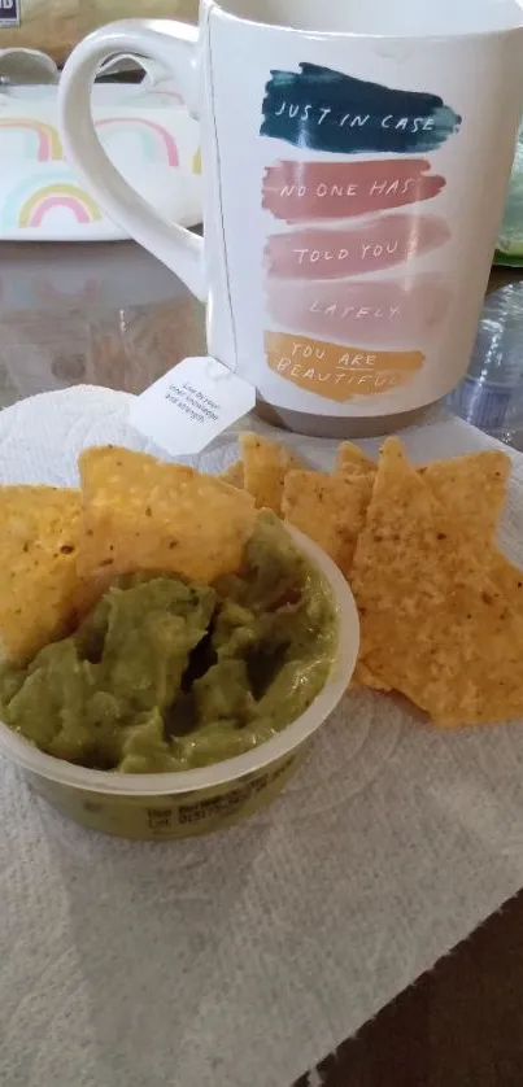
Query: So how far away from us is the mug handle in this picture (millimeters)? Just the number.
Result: 474
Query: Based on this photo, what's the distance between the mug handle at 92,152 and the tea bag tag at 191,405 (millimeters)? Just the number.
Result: 85
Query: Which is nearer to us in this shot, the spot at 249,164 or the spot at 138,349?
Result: spot at 249,164
